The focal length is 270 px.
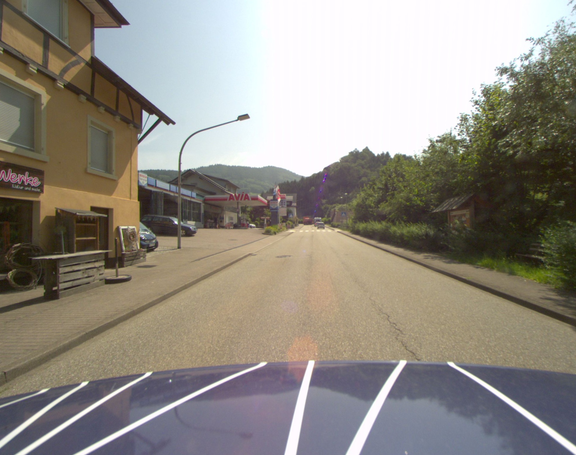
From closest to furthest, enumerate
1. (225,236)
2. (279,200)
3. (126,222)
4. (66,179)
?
(66,179) < (126,222) < (225,236) < (279,200)

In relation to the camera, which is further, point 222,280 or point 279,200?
point 279,200

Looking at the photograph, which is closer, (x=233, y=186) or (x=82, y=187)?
(x=82, y=187)

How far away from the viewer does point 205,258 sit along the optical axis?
1307 cm

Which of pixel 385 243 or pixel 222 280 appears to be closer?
pixel 222 280

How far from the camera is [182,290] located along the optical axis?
7.07 m

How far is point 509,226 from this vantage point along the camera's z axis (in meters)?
11.0

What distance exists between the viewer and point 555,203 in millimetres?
8696

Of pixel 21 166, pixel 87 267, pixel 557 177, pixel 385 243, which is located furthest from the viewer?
pixel 385 243

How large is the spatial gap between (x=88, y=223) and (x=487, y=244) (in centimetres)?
1348

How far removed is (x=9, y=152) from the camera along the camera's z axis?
7001 millimetres

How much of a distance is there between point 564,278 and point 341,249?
11.2 meters

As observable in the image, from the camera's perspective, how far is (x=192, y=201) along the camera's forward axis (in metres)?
36.9

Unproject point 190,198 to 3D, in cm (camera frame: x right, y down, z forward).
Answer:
(-1228, -375, 3612)

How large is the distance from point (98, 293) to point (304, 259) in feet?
24.4

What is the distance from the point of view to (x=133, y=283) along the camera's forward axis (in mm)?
7940

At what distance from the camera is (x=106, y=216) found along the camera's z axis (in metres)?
9.89

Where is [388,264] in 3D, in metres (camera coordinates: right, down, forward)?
(4.09, 1.50, 10.57)

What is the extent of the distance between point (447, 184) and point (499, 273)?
7430mm

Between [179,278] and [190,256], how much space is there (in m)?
5.09

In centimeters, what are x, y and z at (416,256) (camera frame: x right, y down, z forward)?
(605, 133, 1214)

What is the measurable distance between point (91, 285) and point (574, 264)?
34.3 ft

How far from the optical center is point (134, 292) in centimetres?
694
